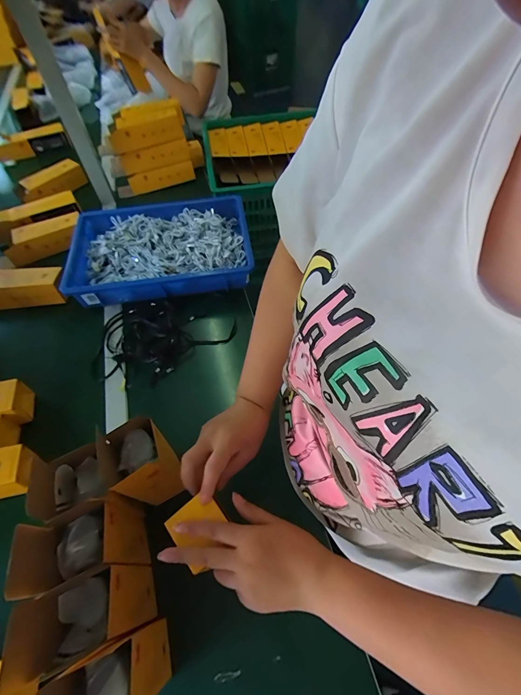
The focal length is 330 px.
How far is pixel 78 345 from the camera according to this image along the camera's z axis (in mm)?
894

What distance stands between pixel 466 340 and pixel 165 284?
660 millimetres

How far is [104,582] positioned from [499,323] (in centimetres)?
43.5

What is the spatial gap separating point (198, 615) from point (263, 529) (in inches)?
9.47

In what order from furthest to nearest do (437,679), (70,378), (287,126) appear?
(287,126)
(70,378)
(437,679)

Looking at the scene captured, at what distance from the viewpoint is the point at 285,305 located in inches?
16.93

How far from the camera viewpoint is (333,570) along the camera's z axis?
1.053 ft

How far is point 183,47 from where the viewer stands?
4.045ft

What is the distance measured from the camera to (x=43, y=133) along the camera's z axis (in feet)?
3.813

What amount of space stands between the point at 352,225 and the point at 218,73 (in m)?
1.506

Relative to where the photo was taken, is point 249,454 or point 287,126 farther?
point 287,126

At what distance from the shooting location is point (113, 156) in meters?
0.971

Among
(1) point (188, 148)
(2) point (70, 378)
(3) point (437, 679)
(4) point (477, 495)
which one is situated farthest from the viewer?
(1) point (188, 148)

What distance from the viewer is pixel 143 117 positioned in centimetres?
91.7

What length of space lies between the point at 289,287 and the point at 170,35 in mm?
1474

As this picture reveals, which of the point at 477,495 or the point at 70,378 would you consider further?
the point at 70,378

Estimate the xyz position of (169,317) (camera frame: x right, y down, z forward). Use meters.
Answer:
(-0.211, -0.070, 0.754)

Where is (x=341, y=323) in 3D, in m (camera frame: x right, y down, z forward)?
(0.050, -0.015, 0.201)

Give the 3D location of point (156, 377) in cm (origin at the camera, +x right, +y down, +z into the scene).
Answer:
(-21.6, 6.2, 67.5)

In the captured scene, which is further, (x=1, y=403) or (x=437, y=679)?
(x=1, y=403)

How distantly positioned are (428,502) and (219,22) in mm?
1623

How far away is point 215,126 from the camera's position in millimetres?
1215

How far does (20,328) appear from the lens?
83.2 centimetres
